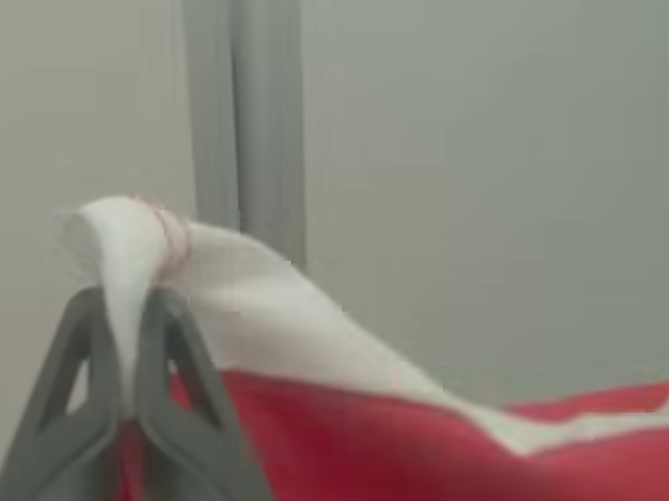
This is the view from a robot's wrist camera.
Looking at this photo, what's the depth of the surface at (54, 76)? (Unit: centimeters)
around 34.2 cm
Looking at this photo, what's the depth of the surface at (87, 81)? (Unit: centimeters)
around 35.0 cm
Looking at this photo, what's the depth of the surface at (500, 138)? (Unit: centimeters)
around 45.3 cm
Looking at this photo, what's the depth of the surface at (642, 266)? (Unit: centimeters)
around 53.1 cm
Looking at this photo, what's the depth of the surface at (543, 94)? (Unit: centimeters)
around 45.6 cm
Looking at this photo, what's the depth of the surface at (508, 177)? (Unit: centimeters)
around 46.5 cm
